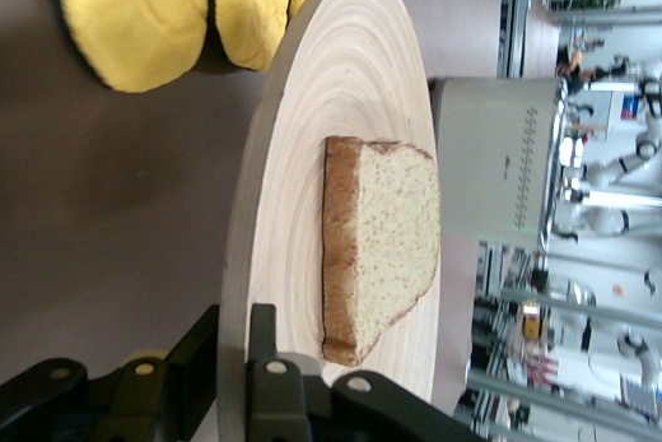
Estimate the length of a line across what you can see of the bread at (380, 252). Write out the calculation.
Actual size ≈ 10.9 cm
Edge pixels: (380, 142), (380, 338)
Size in pixels = 338 − 142 = 196 px
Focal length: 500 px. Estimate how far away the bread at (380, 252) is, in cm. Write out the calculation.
Depth = focal length × actual size / size in pixels = 500 × 10.9 / 196 = 27.8 cm
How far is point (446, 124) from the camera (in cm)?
73.1
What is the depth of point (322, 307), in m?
0.251
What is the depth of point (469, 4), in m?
0.937
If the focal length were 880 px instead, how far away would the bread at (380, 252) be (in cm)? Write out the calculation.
Depth = focal length × actual size / size in pixels = 880 × 10.9 / 196 = 48.9 cm
